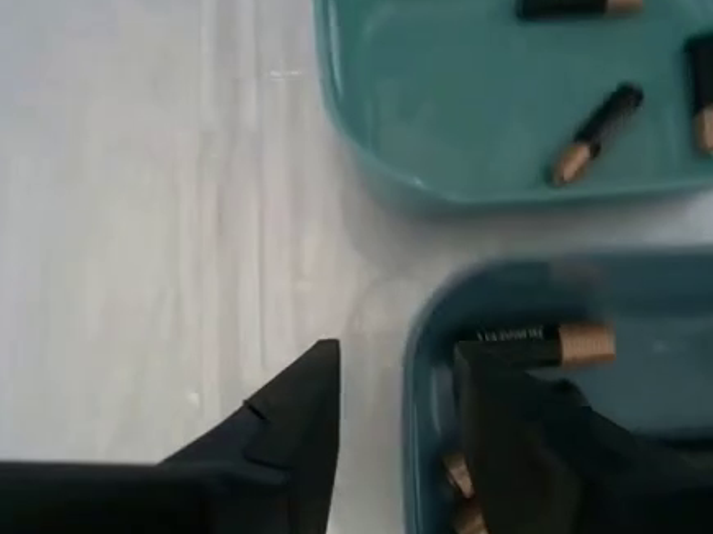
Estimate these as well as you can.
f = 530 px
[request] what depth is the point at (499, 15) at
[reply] 8.1 inches
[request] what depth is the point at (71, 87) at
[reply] 8.1 inches
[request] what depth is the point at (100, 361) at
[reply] 7.3 inches
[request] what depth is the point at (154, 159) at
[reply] 7.9 inches
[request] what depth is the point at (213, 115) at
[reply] 8.0 inches
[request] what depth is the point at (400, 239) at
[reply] 7.6 inches
